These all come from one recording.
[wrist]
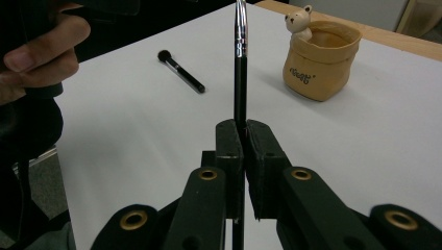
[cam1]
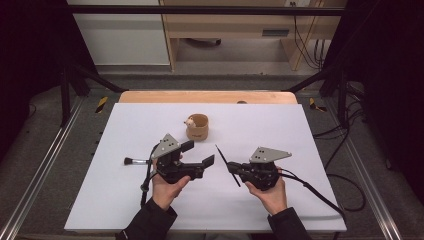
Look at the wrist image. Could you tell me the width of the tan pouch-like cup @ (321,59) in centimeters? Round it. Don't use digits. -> Eight centimetres.
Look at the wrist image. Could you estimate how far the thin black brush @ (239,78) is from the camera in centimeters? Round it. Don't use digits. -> Nine centimetres.
